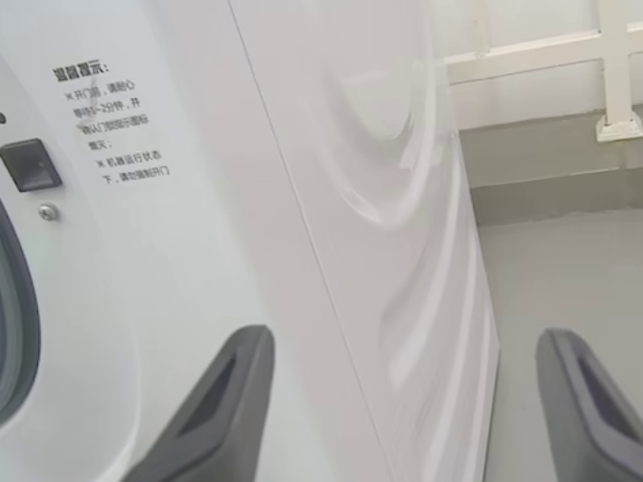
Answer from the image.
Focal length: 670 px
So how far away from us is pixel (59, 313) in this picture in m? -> 0.36
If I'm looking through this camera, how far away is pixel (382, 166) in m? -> 0.45
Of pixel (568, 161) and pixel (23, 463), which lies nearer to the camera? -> pixel (23, 463)
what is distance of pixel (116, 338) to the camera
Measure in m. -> 0.34
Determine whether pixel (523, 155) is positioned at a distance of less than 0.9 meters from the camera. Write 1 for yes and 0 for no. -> 0
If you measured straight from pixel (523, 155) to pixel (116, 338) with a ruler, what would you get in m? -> 0.95
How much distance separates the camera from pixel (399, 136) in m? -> 0.49
